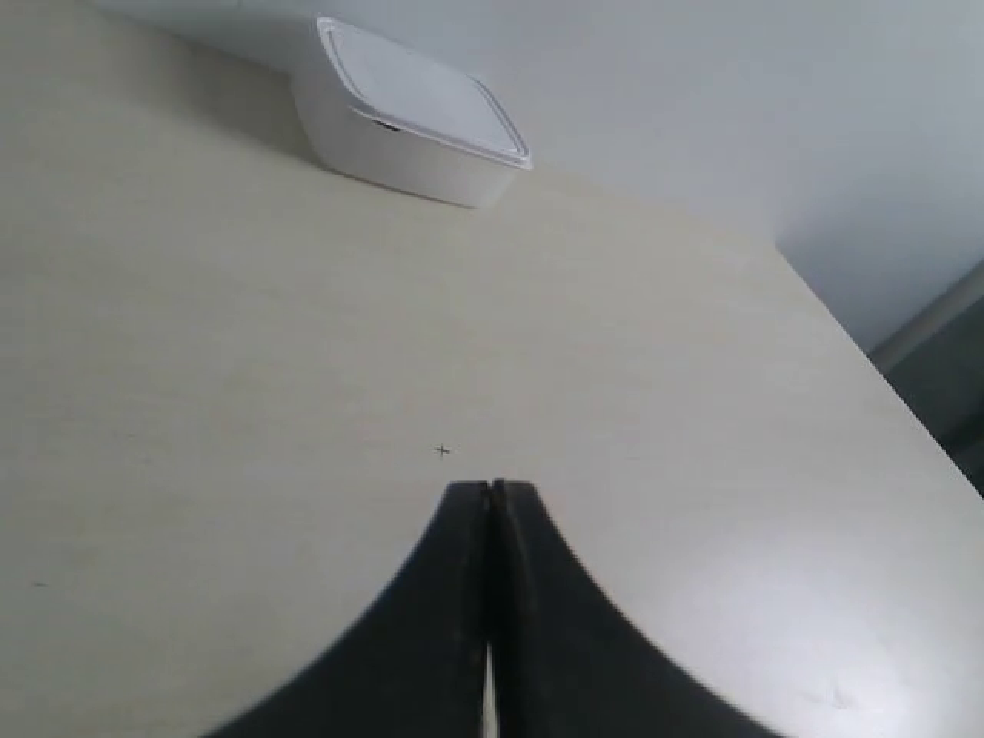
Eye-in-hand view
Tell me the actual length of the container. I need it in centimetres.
Approximately 20.4 cm.

